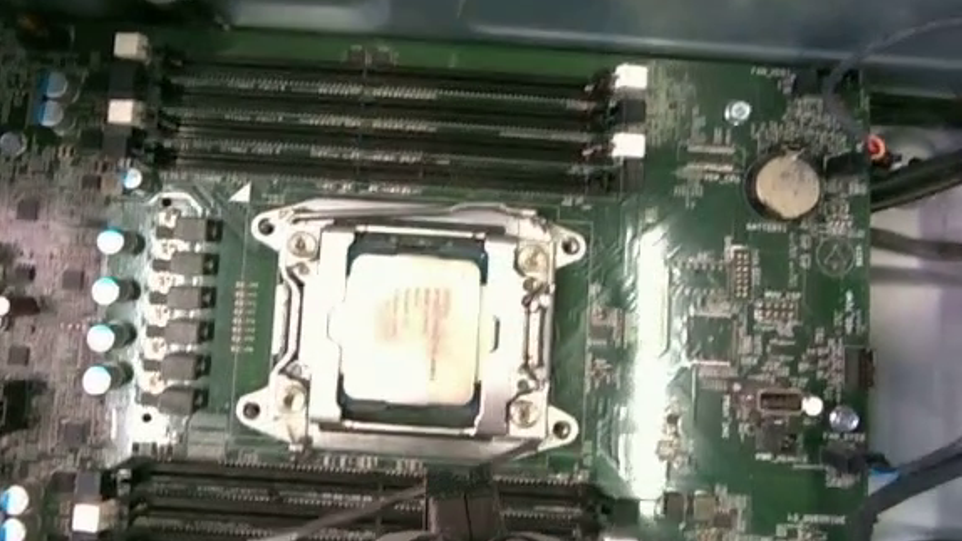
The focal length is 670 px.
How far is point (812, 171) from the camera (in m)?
0.20
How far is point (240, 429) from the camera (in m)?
0.20
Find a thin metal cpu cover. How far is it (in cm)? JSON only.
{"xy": [329, 238], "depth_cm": 19.9}
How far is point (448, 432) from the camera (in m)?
0.20
